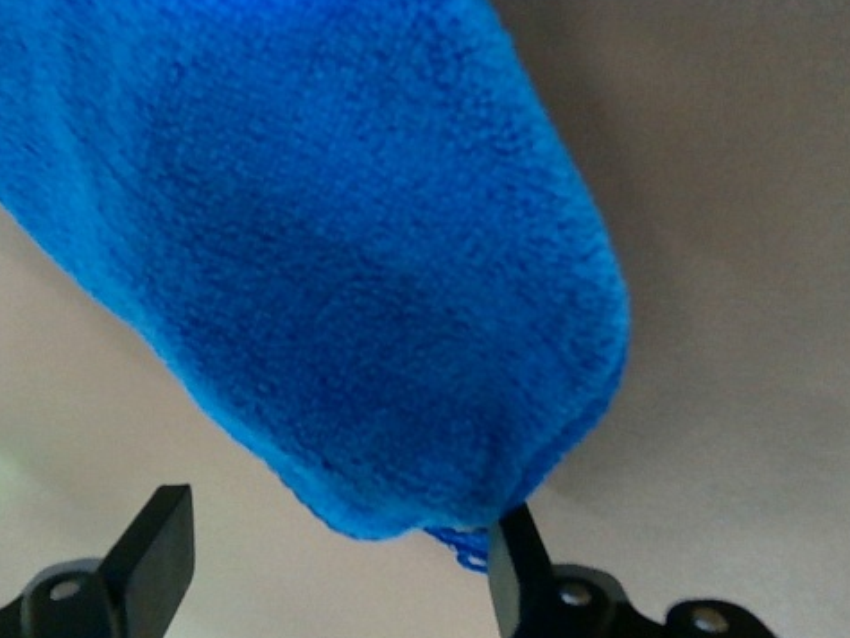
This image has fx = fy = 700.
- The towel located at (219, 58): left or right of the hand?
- I'd say left.
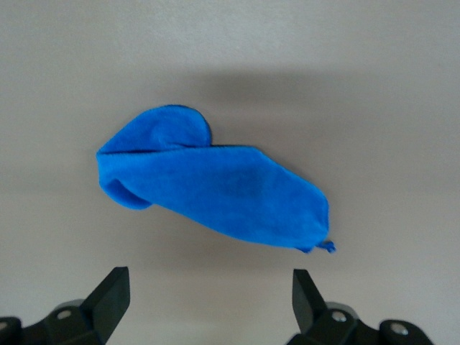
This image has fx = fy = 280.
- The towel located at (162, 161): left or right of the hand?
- I'd say left.
